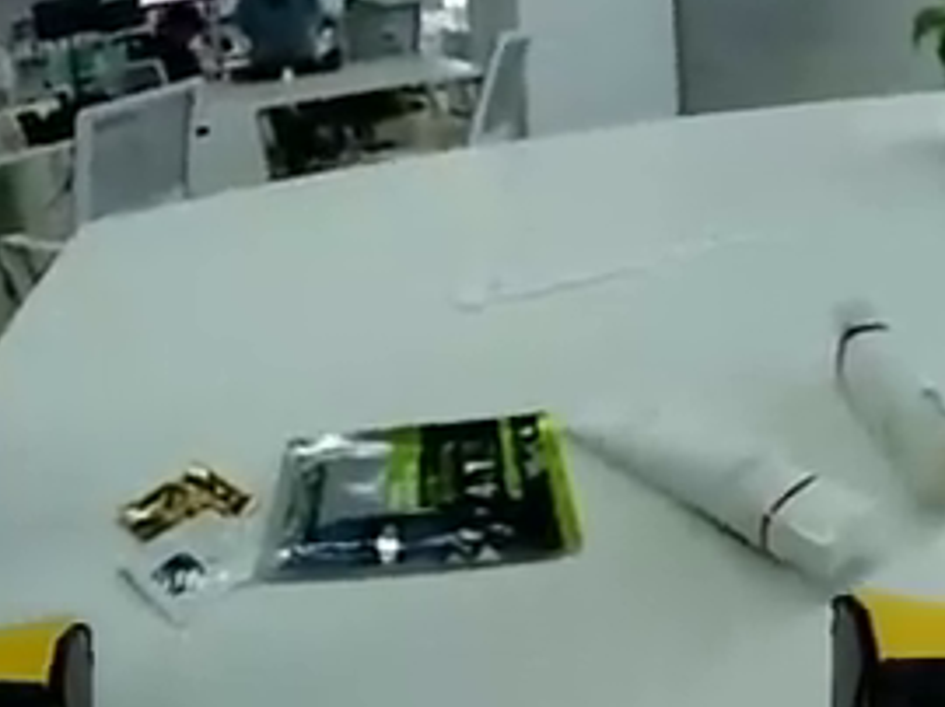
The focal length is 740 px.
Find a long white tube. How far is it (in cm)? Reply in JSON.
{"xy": [729, 484], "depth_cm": 32.5}
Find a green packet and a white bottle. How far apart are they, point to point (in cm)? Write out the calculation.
Green packet: pixel (414, 488), depth ≈ 38.8 cm
White bottle: pixel (901, 411), depth ≈ 33.5 cm
Gap across the image ≈ 25.9 cm
Depth gap = 38.8 − 33.5 = 5.3 cm
Total distance = √(gap across the image² + depth gap²) = √(25.9² + 5.3²) = 26.4 cm
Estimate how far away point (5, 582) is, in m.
0.327
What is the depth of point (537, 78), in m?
3.064
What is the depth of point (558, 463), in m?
0.397
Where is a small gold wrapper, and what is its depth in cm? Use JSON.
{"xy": [166, 498], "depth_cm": 39.3}
